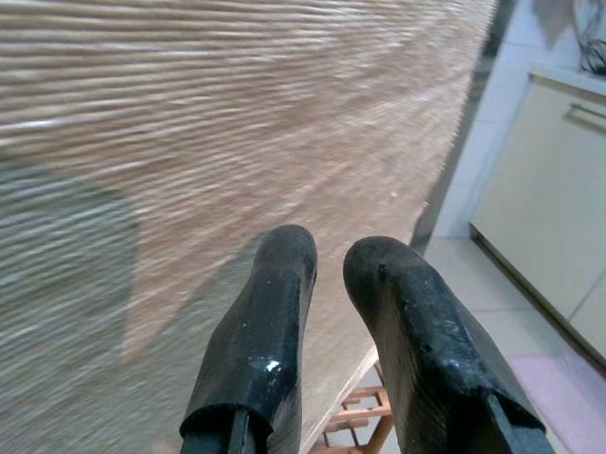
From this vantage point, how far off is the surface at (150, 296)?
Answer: ~0.09 m.
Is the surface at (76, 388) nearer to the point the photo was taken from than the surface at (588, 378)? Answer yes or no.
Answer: Yes.
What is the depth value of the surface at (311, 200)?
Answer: ~0.13 m.
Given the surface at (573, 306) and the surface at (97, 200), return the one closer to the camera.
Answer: The surface at (97, 200).
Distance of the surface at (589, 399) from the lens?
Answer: ~0.98 m.
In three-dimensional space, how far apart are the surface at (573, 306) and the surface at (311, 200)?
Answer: ~1.22 m.
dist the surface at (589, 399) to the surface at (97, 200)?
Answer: ~1.28 m.
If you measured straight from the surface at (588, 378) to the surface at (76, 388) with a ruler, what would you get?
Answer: ~1.29 m.
